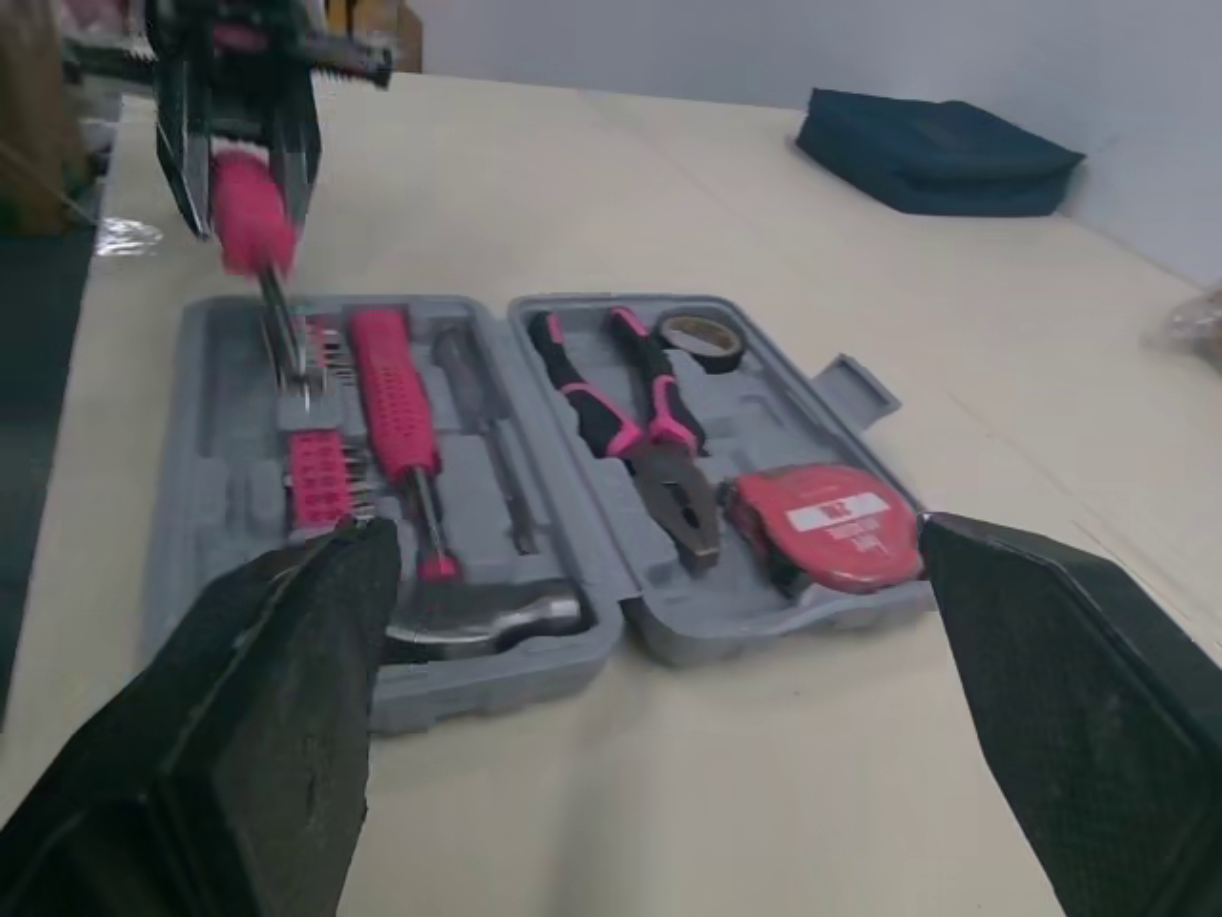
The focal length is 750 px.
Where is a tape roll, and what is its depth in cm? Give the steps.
Location: (715, 344)
Edge pixels: (662, 319), (741, 359)
Apparent size = sqrt((741 - 662)^2 + (359 - 319)^2) = 89 px
Real size: about 4.4 cm
Distance = focal length * real size / apparent size = 750 * 4.4 / 89 = 37.1 cm
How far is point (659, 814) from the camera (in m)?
0.188
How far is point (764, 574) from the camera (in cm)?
24.6
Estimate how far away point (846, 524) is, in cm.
25.3
